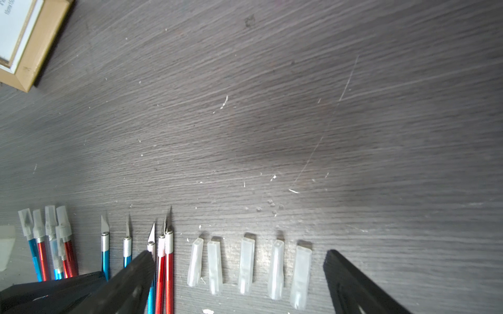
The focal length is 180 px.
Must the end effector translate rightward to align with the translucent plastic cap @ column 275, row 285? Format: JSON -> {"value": true}
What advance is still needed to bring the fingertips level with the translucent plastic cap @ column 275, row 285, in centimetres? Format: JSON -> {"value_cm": 2.3}
